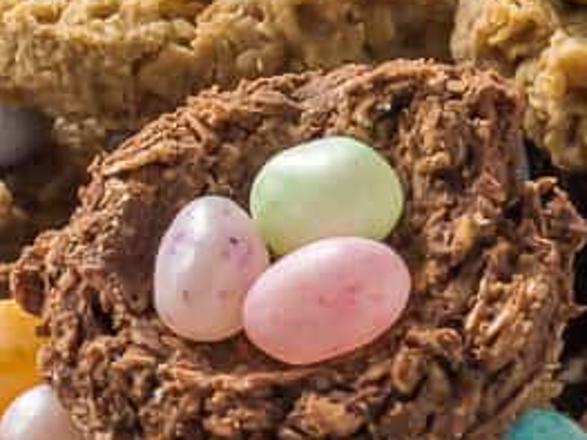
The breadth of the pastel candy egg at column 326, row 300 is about 14 millimeters.
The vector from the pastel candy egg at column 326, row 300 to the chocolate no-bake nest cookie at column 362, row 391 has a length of 12 millimeters.
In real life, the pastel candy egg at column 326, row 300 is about 21 millimeters long.
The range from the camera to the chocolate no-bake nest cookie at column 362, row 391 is 505 millimeters.
